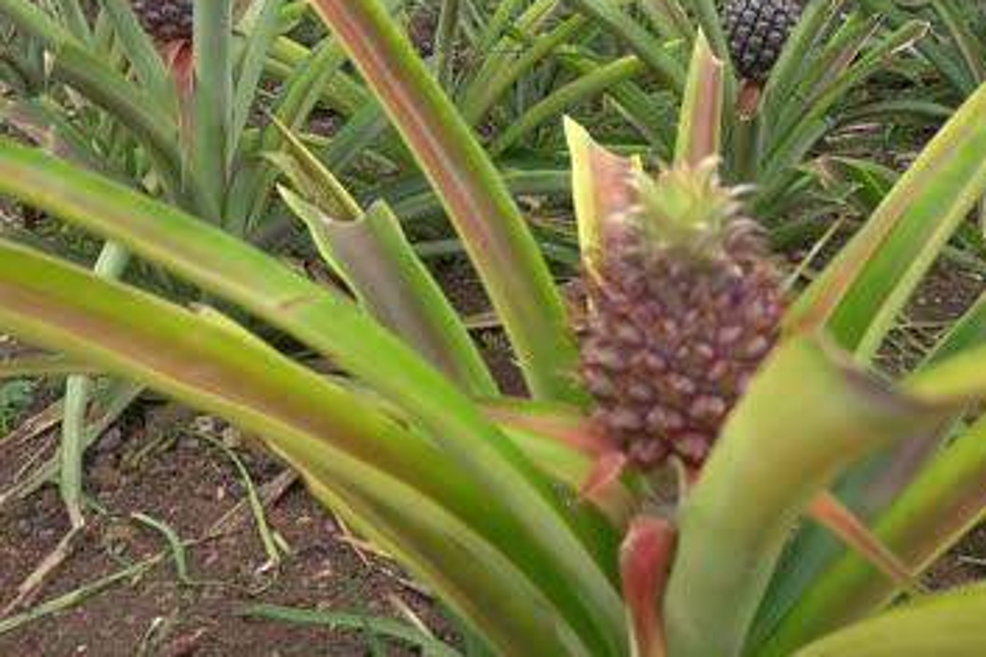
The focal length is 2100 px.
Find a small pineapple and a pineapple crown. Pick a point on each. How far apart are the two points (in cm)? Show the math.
Small pineapple: at (677, 317), depth ≈ 97.4 cm
Pineapple crown: at (682, 211), depth ≈ 96.2 cm
Difference across the image ≈ 4.9 cm
Depth difference = 97.4 - 96.2 = 1.2 cm
Straight-line distance = √(difference across the image² + depth difference²) = √(4.9² + 1.2²) = 5.0 cm
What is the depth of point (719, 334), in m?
0.977
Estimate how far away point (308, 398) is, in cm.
100.2
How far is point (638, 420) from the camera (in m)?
0.987
